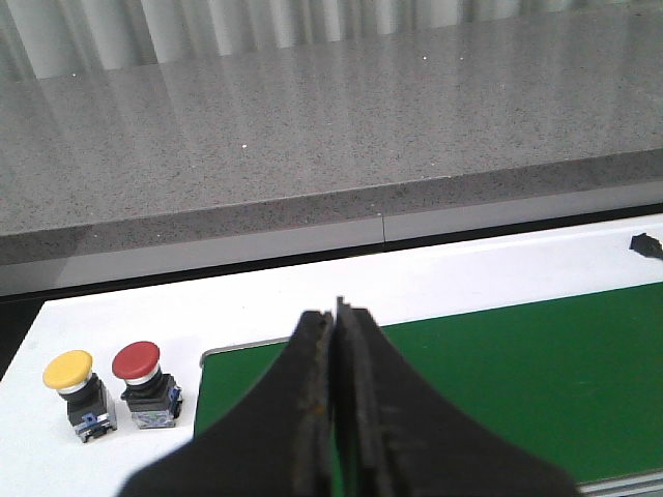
### The point at (106, 362) — depth?
52.2 cm

### Looking at this photo, what's the depth of the point at (102, 347)?
54.1 cm

### Estimate how far from the lens the point at (617, 254) is.
56.9 cm

### Where along the depth axis is the point at (362, 408), counting from the camera?
7.3 cm

### Where along the depth axis is the point at (268, 399), counting from the camera?
7.2 cm

### Determine whether the point at (285, 128) or the point at (452, 308) is closer to the camera.
the point at (452, 308)

### So how far is the point at (106, 362) from the point at (452, 308)?
35.9 cm

